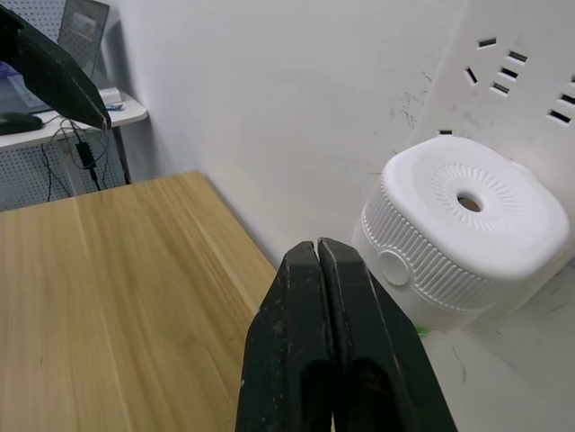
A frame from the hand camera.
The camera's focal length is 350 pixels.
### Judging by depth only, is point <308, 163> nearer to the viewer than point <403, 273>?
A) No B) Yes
A) No

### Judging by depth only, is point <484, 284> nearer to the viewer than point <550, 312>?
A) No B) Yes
B) Yes

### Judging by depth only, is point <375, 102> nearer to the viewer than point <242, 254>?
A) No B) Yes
B) Yes

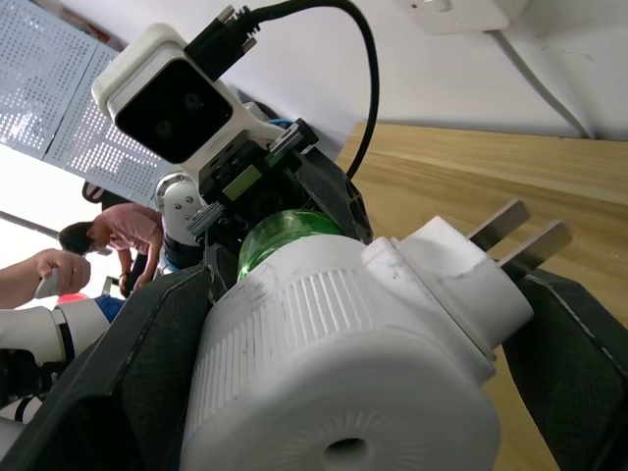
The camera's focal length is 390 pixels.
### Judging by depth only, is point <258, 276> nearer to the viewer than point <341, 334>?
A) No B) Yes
A) No

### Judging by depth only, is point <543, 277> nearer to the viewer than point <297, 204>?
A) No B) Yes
B) Yes

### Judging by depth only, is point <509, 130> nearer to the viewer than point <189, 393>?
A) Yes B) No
B) No

